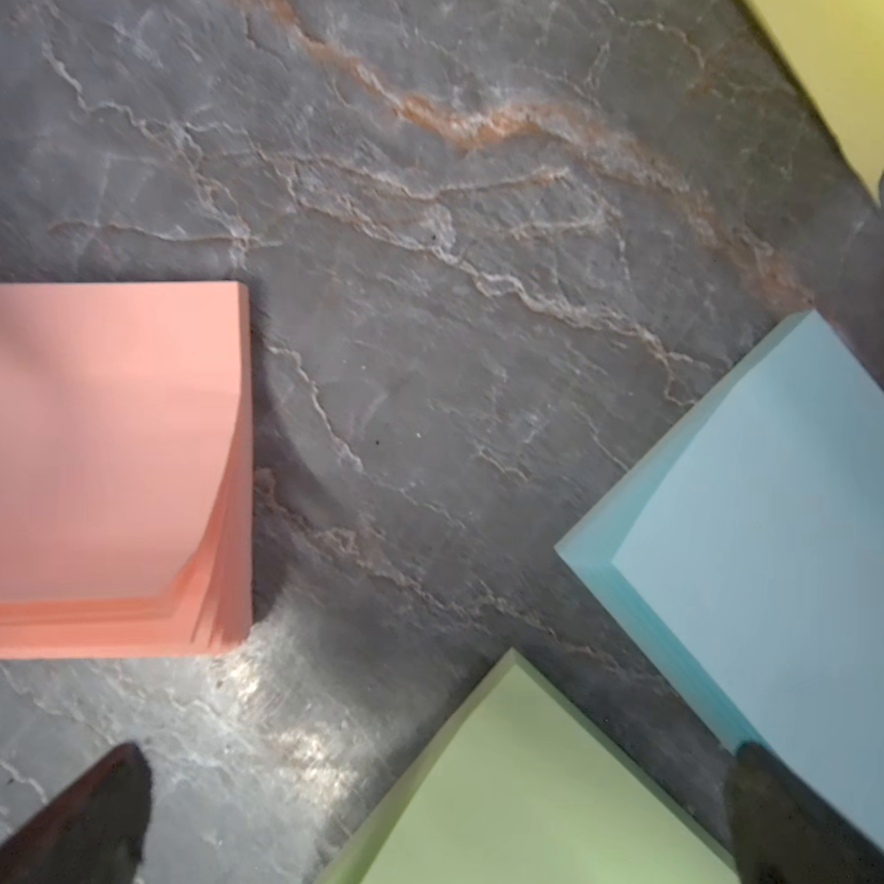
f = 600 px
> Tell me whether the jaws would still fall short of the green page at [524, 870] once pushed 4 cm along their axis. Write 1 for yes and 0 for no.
0
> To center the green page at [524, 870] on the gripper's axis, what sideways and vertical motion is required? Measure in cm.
It's 2 cm to the right and 5 cm down.
